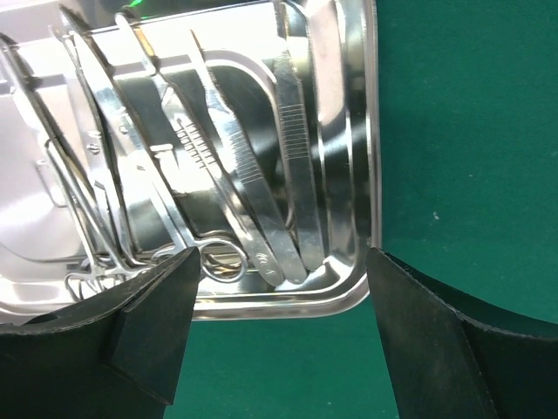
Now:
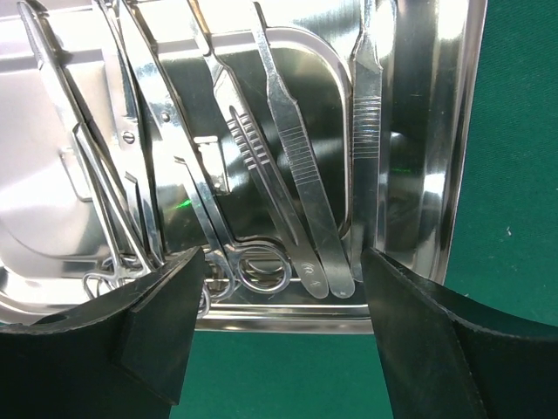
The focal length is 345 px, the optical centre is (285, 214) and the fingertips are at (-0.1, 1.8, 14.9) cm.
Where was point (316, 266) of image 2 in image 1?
[270, 257]
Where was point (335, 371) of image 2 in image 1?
[301, 354]
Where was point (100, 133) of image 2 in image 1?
[70, 147]
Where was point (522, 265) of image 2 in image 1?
[452, 246]
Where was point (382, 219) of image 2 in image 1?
[321, 211]
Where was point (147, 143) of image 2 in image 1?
[111, 153]
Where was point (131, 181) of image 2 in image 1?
[99, 187]
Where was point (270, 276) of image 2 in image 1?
[230, 268]
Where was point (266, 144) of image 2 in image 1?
[212, 149]
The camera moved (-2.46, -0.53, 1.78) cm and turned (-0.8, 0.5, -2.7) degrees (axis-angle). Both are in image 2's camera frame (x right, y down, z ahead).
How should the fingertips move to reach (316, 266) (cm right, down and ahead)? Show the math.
In image 1: (270, 257)
Lens distortion: small
With the camera's turn undone = (270, 257) rotated by (0.8, -0.5, 2.7) degrees = (265, 251)
Parallax in x = 265 - 316 = -51 px
Pixels from centre = 265 - 285 = -20 px
Depth = (focal length * move right - pixels from centre * move ahead) / parallax = (345 * (-2.46) - (-20) * 1.78) / (-51) = (-848.7 - (-35.6)) / (-51) = -813.1 / (-51) = 15.9 cm
Right of the camera = (x - centre x) * depth / focal length = (316 - 285) * 15.9 / 345 = 1.4 cm
Down from the camera = (y - centre y) * depth / focal length = (266 - 214) * 15.9 / 345 = 2.4 cm
From the fingertips = (right, down, depth) - fingertips = (1.4, 2.4, 15.9) - (-0.1, 1.8, 14.9) = (1.5, 0.6, 1.0) cm
Would closing now pinch that exact spot? maybe
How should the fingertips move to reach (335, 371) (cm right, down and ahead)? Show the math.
In image 1: (301, 354)
Lens distortion: small
With the camera's turn undone = (301, 354) rotated by (0.8, -0.5, 2.7) degrees = (291, 349)
Parallax in x = 291 - 335 = -44 px
Pixels from centre = 291 - 285 = 6 px
Depth = (focal length * move right - pixels from centre * move ahead) / parallax = (345 * (-2.46) - 6 * 1.78) / (-44) = (-848.7 - 10.68) / (-44) = -859.38 / (-44) = 19.5 cm
Right of the camera = (x - centre x) * depth / focal length = (335 - 285) * 19.5 / 345 = 2.8 cm
Down from the camera = (y - centre y) * depth / focal length = (371 - 214) * 19.5 / 345 = 8.9 cm
From the fingertips = (right, down, depth) - fingertips = (2.8, 8.9, 19.5) - (-0.1, 1.8, 14.9) = (2.9, 7.1, 4.6) cm
Would closing now pinch that exact spot? no
